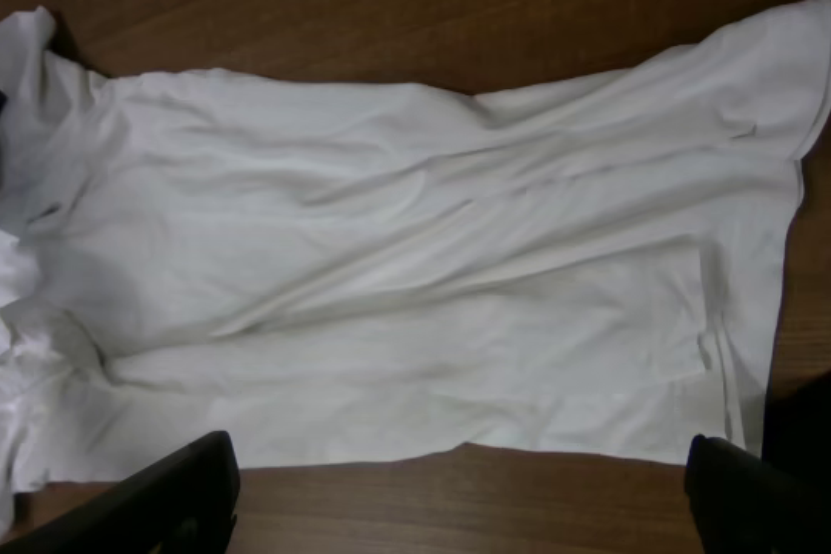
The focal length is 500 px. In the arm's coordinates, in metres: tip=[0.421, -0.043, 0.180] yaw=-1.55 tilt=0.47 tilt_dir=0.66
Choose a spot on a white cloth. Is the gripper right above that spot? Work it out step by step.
White cloth: at (376, 271)
Spot straight below the gripper: (573, 318)
Gap right in the image ≈ -0.124 m
Gap up in the image ≈ 0.024 m
Image right, in the arm's axes = (cos(yaw), sin(yaw)) = (cos(-1.55), sin(-1.55)) = (0.021, -1.000)
Image up, in the arm's axes = (-sin(yaw), cos(yaw)) = (1.000, 0.021)
Move = gap right * image right + gap up * image up = -0.124 * (0.021, -1.000) + 0.024 * (1.000, 0.021) = (0.021, 0.125) m
Target = tip + move = (0.421, -0.043) + (0.021, 0.125) = (0.442, 0.082) m
Distance to move = sqrt(0.021^2 + 0.125^2) = 0.127 m
Lined up (within 0.02 m)? 0.127 >= 0.02, so no
